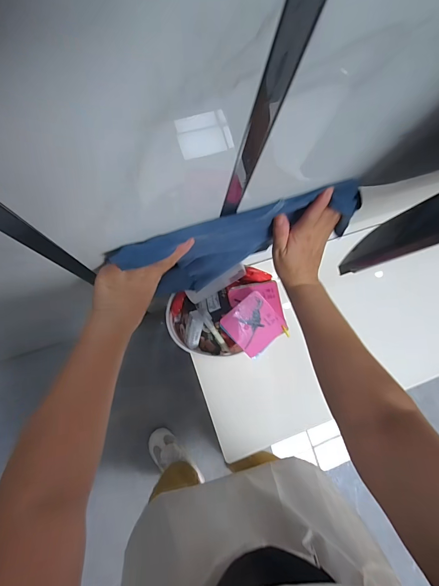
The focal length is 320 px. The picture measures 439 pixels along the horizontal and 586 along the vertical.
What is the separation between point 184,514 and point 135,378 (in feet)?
1.975

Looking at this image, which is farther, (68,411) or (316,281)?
(316,281)

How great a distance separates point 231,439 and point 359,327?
1641mm

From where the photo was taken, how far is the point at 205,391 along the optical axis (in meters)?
0.716

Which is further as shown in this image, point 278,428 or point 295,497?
point 278,428

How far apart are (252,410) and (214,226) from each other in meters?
0.489

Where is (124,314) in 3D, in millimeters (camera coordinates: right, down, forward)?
(-114, 26, 386)

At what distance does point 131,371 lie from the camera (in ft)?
3.825

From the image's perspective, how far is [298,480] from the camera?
66.1 cm

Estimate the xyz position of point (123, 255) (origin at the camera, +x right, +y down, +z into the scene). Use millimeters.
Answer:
(-104, -40, 349)

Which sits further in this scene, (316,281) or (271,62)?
(316,281)

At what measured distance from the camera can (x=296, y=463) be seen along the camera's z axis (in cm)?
71.1

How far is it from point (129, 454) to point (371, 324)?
1.597 metres

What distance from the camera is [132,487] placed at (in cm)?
106.6

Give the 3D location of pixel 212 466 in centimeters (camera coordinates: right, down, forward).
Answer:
(-2.5, 59.8, 111.0)

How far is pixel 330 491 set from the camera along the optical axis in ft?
2.104

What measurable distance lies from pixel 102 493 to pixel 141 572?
53.7 cm

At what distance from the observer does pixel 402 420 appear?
30.9 centimetres

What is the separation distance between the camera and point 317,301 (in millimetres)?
429

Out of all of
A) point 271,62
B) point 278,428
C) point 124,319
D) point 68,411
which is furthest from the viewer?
point 278,428

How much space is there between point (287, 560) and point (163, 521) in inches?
10.73

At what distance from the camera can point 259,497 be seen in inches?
26.07

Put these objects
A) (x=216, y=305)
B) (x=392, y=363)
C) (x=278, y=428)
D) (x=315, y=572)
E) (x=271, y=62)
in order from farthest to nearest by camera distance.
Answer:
(x=392, y=363) > (x=278, y=428) > (x=216, y=305) > (x=315, y=572) > (x=271, y=62)
